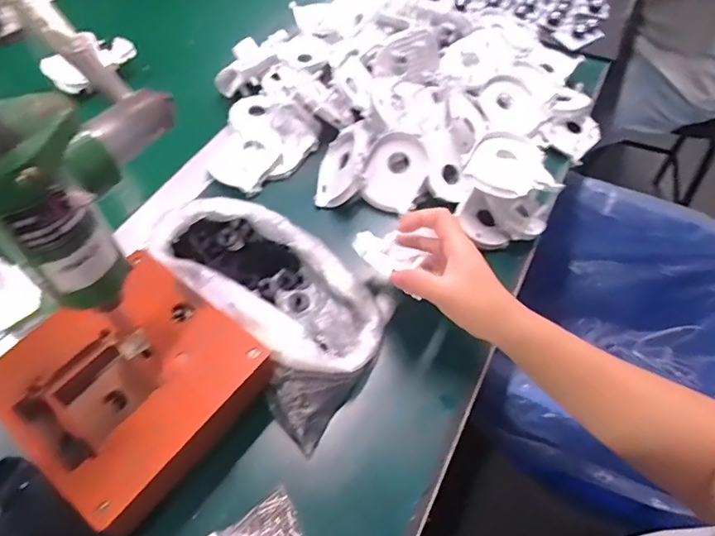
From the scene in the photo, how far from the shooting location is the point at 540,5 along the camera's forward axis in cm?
76.4

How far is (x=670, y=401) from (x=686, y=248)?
0.50 meters

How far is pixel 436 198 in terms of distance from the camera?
1.712ft

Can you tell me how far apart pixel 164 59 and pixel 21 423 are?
1003 millimetres

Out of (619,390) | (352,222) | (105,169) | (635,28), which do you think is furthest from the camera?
(635,28)

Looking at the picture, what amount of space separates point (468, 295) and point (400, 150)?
20.4 centimetres

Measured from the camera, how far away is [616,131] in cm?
110.0

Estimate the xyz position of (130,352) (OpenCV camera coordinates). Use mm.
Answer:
(-172, 64, 363)

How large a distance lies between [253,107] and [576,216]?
55.0 cm

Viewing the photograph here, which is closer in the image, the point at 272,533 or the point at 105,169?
the point at 105,169

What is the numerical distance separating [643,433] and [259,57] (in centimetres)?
57.2

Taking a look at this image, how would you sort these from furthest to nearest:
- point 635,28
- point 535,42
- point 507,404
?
1. point 635,28
2. point 535,42
3. point 507,404

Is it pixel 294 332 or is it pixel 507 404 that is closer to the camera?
pixel 294 332

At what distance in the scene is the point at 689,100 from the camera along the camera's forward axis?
985 millimetres

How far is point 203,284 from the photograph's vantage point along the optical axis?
1.324 ft

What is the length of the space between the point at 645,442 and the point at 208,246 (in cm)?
40.6

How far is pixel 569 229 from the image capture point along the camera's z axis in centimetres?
83.4

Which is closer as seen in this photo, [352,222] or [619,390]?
[619,390]

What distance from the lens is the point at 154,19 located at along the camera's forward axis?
41.08 inches

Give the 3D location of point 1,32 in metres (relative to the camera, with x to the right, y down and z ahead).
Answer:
(-0.130, -0.086, 0.175)

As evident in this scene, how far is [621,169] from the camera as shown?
4.998ft

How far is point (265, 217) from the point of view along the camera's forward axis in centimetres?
46.7

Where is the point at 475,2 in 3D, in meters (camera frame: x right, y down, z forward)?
(0.185, -0.417, 0.751)
